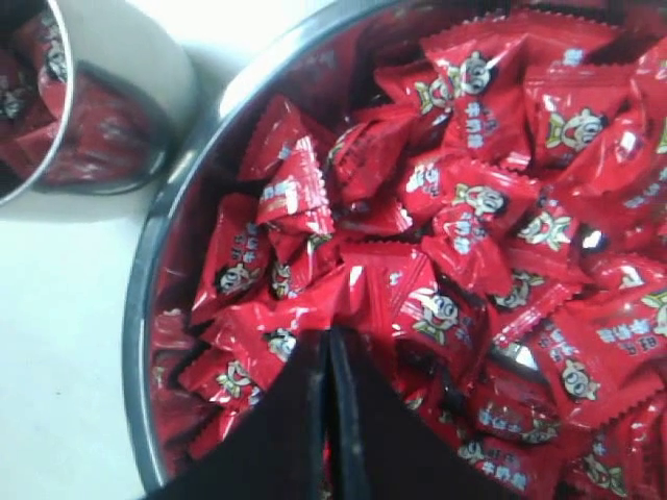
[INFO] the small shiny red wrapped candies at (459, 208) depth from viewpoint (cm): 14.4
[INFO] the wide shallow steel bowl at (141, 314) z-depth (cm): 16.3
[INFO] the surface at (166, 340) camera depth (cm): 17.1
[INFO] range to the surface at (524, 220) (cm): 15.2
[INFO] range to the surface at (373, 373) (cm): 9.4
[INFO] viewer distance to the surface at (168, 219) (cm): 15.9
